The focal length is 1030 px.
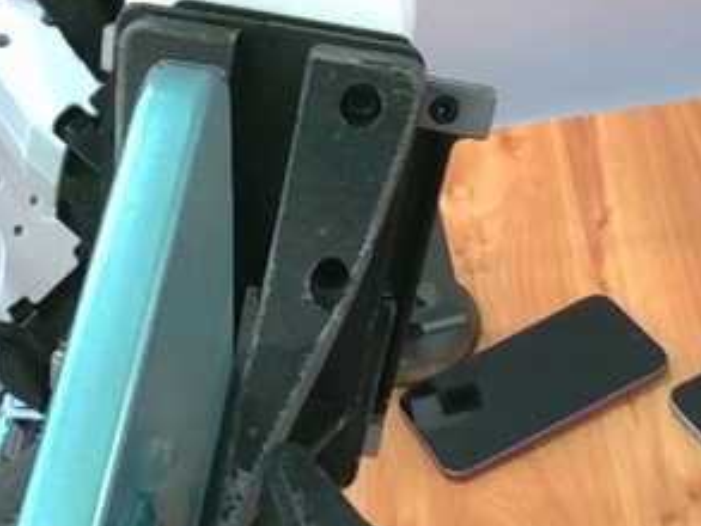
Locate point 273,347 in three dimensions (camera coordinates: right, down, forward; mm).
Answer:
(-14, 15, 183)

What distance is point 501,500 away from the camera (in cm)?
57.3

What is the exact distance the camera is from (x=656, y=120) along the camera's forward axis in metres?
0.77

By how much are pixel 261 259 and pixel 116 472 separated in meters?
0.10

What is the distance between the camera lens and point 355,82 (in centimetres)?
18.9

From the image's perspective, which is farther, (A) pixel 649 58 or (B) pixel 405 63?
(A) pixel 649 58

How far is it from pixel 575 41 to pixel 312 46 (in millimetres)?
648

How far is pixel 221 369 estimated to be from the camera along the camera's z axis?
164mm

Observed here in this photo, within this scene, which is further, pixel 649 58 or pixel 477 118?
pixel 649 58

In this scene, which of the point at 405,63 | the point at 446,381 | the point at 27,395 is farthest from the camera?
the point at 446,381

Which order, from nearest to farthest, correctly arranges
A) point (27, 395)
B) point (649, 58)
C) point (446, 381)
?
point (27, 395), point (446, 381), point (649, 58)

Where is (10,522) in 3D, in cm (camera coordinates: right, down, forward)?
(-3.4, 2.6, 9.9)

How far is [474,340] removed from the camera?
651 millimetres

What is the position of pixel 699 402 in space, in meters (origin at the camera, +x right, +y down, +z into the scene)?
(0.190, 0.078, 0.590)

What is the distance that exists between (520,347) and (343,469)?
0.42 m

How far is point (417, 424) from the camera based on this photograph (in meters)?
0.61

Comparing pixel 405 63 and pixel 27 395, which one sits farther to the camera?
pixel 27 395

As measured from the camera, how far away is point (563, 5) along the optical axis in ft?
2.58

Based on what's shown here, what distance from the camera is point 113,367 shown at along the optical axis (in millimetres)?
103

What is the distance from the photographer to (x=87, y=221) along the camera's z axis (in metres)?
0.34

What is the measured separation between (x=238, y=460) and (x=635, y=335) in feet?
1.61

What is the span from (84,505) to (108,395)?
0.01m

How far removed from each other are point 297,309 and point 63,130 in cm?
17.6
